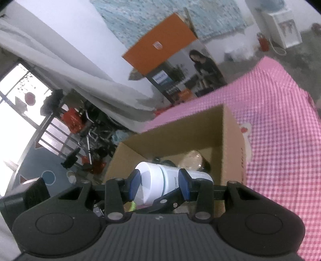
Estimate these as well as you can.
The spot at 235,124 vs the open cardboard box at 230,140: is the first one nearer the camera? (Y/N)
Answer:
N
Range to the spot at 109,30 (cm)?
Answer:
126.1
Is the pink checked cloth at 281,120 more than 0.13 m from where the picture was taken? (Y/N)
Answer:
Y
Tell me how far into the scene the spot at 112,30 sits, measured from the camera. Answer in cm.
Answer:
127.4
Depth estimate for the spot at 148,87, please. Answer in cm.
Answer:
148.9
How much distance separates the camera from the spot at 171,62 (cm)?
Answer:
84.7
